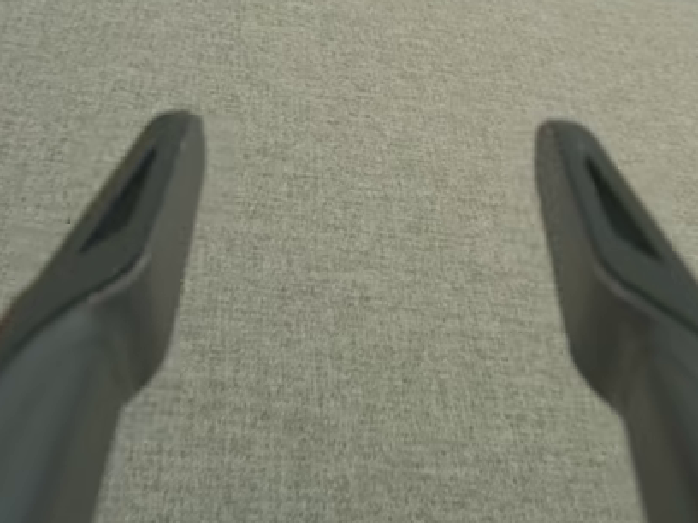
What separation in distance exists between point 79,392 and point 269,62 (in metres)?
0.214

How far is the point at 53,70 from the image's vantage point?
9.76 inches

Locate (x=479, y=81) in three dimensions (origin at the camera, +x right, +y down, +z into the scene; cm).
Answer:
(4.8, -6.6, 30.2)

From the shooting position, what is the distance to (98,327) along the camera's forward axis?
82 millimetres

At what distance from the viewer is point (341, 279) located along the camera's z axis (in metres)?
0.227

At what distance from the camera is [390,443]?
20.4cm

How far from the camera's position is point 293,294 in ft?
0.724

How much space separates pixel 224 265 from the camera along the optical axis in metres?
0.220

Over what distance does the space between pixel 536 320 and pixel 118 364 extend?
16.9cm

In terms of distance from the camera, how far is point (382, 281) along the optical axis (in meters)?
0.231

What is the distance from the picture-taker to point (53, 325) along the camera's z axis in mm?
80

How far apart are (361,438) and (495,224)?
8.5cm

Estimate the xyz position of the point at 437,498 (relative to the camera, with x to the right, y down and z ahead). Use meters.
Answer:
(0.020, 0.052, 0.199)

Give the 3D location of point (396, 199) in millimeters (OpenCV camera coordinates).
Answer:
(14, -19, 252)

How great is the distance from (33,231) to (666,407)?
6.76 inches

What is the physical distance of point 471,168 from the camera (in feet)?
0.879
